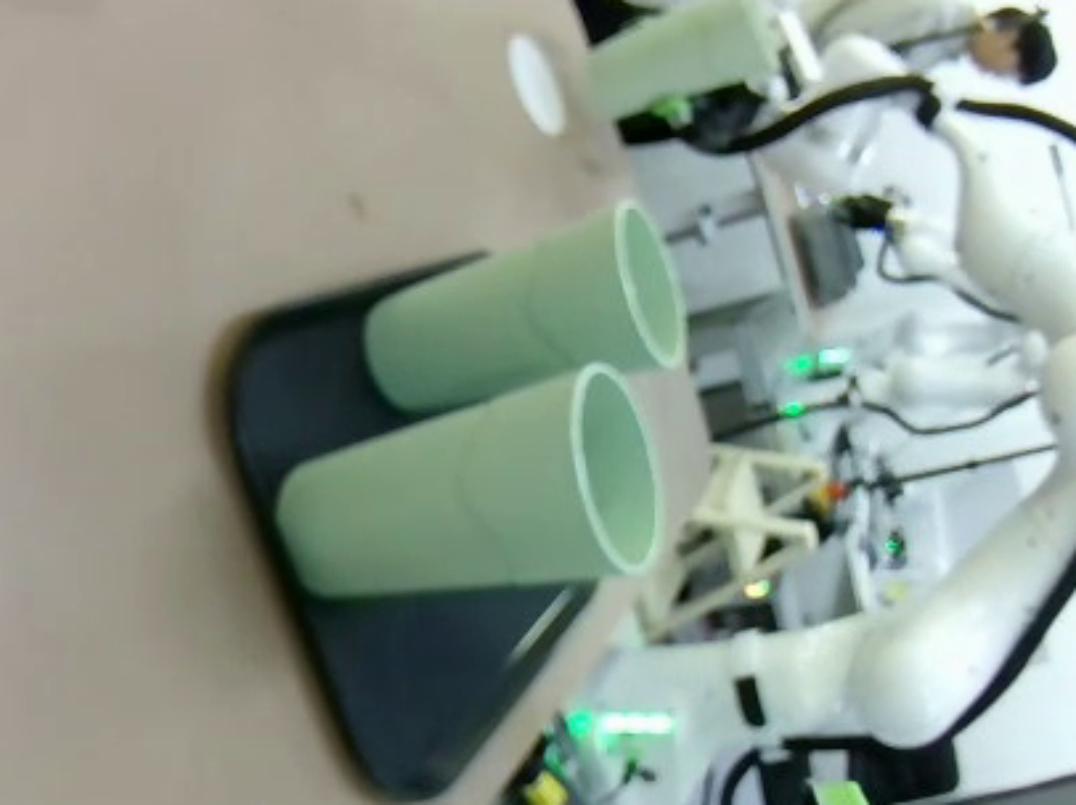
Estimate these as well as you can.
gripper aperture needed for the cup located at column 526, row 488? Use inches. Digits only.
2.8

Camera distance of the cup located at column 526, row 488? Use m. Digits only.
0.367

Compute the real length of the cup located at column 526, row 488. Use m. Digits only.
0.170

